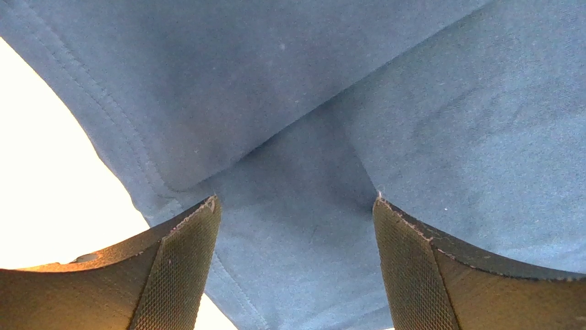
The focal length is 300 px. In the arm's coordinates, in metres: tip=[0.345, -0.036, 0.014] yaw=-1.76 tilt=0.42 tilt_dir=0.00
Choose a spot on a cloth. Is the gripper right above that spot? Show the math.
Cloth: pixel (198, 85)
Where the gripper would land: (296, 199)
Error right in the image ≈ -0.044 m
Error up in the image ≈ 0.058 m
Image right, in the arm's axes = (cos(yaw), sin(yaw)) = (cos(-1.76), sin(-1.76)) = (-0.188, -0.982)
Image up, in the arm's axes = (-sin(yaw), cos(yaw)) = (0.982, -0.188)
Move = error right · image right + error up · image up = -0.044 · (-0.188, -0.982) + 0.058 · (0.982, -0.188) = (0.065, 0.032) m
Goal = tip + move = (0.345, -0.036) + (0.065, 0.032) = (0.410, -0.004) m
Distance to move = √(0.065² + 0.032²) = 0.072 m
Lined up (within 0.02 m)? 0.072 ≥ 0.02, so no
